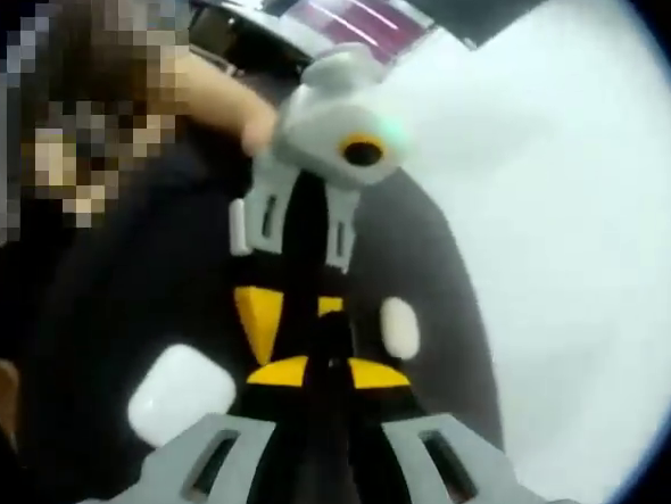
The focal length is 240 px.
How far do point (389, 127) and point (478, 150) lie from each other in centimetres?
82.4

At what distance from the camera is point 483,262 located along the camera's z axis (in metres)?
0.588

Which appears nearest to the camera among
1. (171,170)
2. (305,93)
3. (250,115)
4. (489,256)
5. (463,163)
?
(305,93)

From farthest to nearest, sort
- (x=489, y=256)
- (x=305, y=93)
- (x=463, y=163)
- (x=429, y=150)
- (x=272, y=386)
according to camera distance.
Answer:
(x=429, y=150)
(x=463, y=163)
(x=489, y=256)
(x=305, y=93)
(x=272, y=386)

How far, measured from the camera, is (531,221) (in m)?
0.485

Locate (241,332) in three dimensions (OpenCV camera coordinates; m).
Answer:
(-0.060, 0.052, 0.141)

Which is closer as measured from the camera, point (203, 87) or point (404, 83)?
point (203, 87)

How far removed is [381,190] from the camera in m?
0.448

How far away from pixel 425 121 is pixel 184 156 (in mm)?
1186

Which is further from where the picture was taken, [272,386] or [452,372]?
[452,372]

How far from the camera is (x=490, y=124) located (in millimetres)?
675

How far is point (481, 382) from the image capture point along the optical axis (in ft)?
1.129

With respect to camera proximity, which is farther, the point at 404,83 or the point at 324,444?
the point at 404,83

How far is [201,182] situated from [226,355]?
0.140 metres

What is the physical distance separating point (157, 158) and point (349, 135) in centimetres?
16.4

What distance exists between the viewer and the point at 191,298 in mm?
129

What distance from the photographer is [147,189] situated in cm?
13.6

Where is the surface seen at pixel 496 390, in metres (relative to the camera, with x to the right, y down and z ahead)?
(0.362, 0.311, 0.382)

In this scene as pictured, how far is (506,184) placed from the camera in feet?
1.909

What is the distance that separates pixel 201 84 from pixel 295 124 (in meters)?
0.161

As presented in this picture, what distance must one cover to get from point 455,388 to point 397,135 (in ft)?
1.096

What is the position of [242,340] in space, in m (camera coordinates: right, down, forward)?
(-0.059, 0.057, 0.138)

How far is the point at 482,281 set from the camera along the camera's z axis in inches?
22.40
